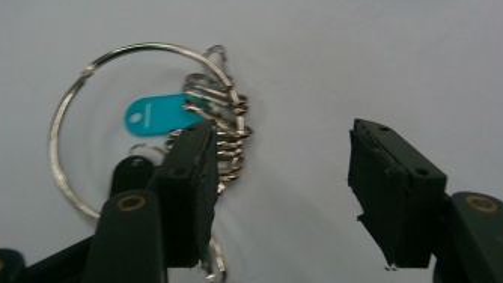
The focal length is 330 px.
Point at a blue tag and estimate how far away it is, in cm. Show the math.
Pixel: (157, 115)
Edges: (125, 119), (190, 111)
Span in the image = √((190 − 125)² + (119 − 111)²) = 65 px
True span ≈ 3.5 cm
Distance = focal length × true span ÷ span in the image = 330 × 3.5 ÷ 65 = 17.8 cm
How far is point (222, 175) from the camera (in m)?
0.154
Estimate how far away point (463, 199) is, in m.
0.068
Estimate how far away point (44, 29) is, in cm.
20.0
